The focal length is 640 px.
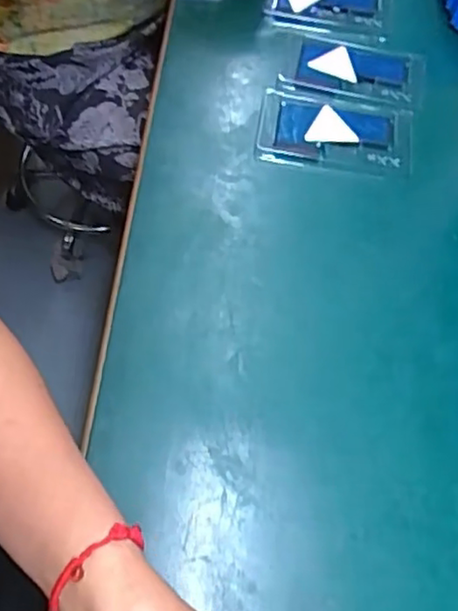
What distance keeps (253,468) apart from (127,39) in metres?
0.589

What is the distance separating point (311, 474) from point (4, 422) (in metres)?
0.194

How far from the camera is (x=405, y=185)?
541 millimetres

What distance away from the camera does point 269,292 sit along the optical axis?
0.474 m

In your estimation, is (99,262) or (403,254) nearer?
(403,254)

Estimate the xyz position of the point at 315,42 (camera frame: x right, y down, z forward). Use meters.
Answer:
(0.080, -0.248, 0.597)

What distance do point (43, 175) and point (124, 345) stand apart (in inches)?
36.72

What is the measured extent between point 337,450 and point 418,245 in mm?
181

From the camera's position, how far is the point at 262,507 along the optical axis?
408 millimetres

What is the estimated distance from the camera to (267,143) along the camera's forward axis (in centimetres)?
53.7

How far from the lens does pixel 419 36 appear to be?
62.5 centimetres

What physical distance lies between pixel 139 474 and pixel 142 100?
0.543 metres

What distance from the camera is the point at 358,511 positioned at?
41.0 cm

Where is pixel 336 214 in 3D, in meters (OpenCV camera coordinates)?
(0.084, -0.073, 0.516)

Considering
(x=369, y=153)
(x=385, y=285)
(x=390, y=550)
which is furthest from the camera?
(x=369, y=153)

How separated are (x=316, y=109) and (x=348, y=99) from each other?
1.31 inches

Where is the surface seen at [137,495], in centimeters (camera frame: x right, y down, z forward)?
(-5.8, 11.8, 40.2)

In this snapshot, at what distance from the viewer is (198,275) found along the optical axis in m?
0.471

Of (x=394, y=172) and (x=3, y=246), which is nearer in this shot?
(x=394, y=172)

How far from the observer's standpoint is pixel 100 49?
76.4 cm

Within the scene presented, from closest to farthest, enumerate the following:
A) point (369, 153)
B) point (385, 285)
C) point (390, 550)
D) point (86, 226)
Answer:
point (390, 550), point (385, 285), point (369, 153), point (86, 226)

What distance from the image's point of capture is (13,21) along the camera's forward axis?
725 millimetres

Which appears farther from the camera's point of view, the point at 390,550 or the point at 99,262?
the point at 99,262
